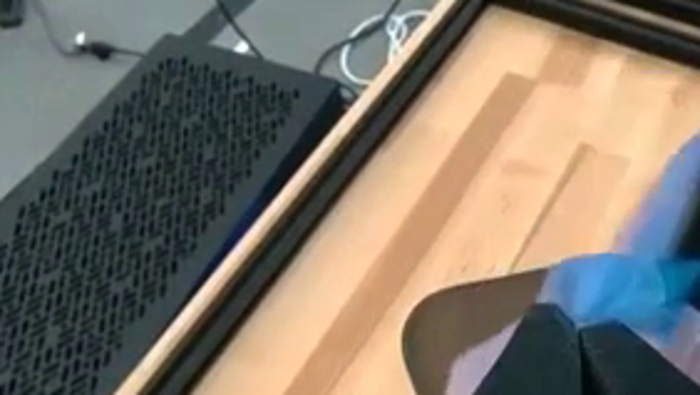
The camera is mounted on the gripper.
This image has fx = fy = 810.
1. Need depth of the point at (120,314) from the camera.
roughly 81.4 cm
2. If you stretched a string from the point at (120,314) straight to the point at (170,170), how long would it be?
roughly 17.9 cm
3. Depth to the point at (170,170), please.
roughly 92.3 cm
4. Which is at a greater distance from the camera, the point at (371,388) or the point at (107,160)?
the point at (107,160)
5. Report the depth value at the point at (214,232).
roughly 86.0 cm
